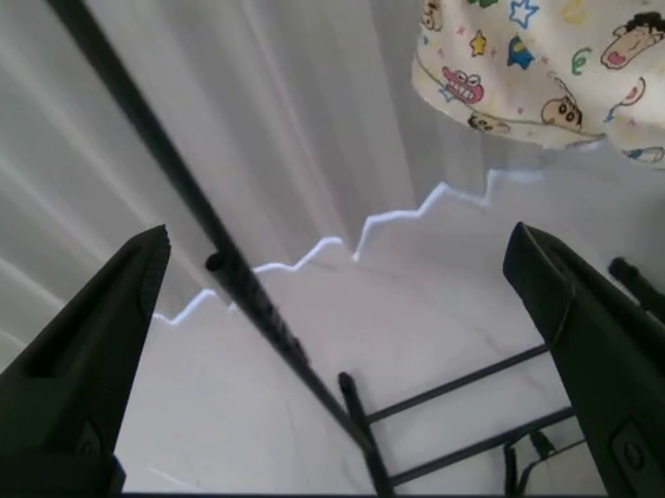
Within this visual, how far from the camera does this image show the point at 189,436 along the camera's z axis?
1.14 m

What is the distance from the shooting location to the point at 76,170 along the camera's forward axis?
983 millimetres

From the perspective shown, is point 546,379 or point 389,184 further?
point 389,184

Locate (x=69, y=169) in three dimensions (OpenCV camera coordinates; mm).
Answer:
(-594, -181, 977)

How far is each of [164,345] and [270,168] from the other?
64.1cm

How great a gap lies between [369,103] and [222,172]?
1.321 feet

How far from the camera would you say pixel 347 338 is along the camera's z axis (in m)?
1.21

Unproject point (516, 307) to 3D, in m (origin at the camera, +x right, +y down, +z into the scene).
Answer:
(0.448, 0.144, 1.134)

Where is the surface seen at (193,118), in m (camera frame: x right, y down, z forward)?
(-0.315, -0.297, 0.998)

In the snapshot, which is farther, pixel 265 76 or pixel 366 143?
pixel 366 143

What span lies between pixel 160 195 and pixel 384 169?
61.1 centimetres

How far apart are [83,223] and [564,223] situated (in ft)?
4.13

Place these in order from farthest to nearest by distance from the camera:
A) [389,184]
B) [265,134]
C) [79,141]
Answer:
1. [389,184]
2. [265,134]
3. [79,141]

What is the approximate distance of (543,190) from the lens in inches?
52.63

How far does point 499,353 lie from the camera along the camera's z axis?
42.35 inches

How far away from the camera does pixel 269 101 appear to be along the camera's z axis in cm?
102.7

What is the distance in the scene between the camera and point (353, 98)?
1.10 metres

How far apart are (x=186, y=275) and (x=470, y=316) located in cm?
79.5

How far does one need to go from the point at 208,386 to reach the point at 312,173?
25.45 inches

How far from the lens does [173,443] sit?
1.14m

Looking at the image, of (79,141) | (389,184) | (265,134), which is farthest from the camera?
(389,184)

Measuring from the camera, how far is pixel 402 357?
1129mm

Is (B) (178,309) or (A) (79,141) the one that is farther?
(B) (178,309)
